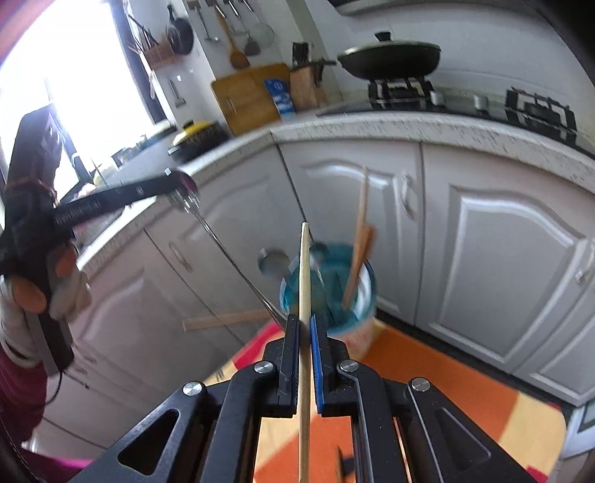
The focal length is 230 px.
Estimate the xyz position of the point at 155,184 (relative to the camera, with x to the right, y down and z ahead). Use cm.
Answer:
(-11.5, -6.3, 14.9)

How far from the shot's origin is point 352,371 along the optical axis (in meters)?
0.077

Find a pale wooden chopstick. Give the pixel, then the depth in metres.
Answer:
(304, 274), 0.134 metres

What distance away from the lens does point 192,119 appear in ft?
2.841

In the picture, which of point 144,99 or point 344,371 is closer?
point 344,371

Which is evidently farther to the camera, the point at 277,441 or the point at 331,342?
the point at 277,441

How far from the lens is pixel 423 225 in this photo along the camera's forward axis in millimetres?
475

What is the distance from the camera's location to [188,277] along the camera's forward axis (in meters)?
0.616

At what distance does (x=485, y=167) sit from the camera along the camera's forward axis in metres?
0.272

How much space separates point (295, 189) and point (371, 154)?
36.2cm

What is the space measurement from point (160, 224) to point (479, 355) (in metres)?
1.047

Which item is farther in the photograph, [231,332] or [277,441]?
[231,332]

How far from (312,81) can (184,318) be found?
1017 millimetres

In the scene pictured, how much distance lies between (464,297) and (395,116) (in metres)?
0.476

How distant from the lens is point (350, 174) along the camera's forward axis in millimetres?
536

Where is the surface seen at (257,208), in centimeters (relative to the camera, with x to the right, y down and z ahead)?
(-13.1, -17.4, 69.9)

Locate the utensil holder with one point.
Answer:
(349, 297)

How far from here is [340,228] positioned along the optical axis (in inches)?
28.51

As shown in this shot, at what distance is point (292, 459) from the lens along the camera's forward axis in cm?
23.0
